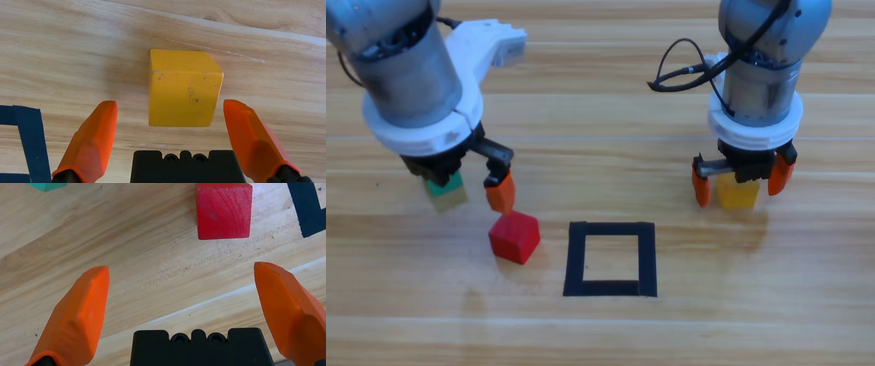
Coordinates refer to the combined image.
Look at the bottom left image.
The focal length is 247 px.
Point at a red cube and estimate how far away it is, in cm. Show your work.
Location: (223, 209)
Opposite edges: (195, 210), (250, 208)
Span in pixels = √((250 - 195)² + (210 - 208)²) = 55 px
True span ≈ 4.1 cm
Distance from the camera = focal length · true span / span in pixels = 247 · 4.1 / 55 = 18.4 cm
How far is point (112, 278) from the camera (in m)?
0.265
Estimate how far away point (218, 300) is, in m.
0.265
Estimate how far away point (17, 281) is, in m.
0.277
